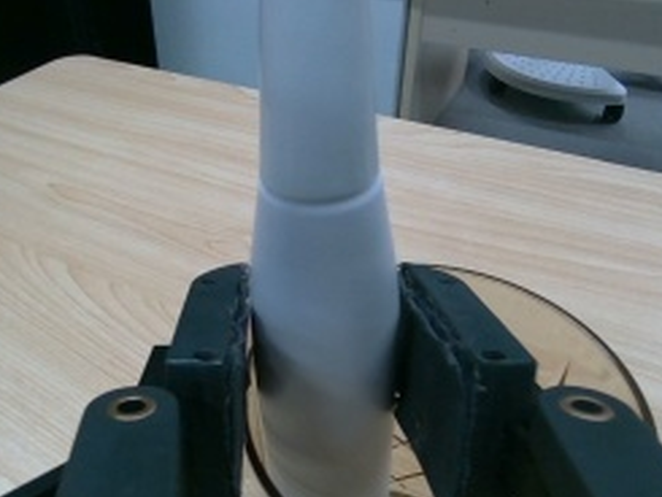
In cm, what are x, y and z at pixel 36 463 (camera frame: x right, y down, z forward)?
(-10.9, 8.0, 20.3)

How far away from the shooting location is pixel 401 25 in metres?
1.342

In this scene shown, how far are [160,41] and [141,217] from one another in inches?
55.08

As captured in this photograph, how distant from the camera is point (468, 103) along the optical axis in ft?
6.060

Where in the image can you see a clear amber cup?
(571, 338)

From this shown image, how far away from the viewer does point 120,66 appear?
20.01 inches

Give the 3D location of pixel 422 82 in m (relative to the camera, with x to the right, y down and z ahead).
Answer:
(0.223, -0.412, 1.511)

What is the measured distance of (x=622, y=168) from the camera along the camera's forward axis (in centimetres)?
38.4

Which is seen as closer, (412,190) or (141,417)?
(141,417)

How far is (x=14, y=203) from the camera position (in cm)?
33.5

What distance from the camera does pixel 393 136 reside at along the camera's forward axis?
413 millimetres

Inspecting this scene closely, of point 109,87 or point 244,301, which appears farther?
point 109,87

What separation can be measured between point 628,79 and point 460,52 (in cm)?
59.2

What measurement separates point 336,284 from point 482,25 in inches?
52.96

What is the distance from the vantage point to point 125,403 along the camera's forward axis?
0.067 m

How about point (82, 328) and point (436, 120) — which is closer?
point (82, 328)

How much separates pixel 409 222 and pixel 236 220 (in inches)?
3.79

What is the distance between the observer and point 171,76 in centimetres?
49.1
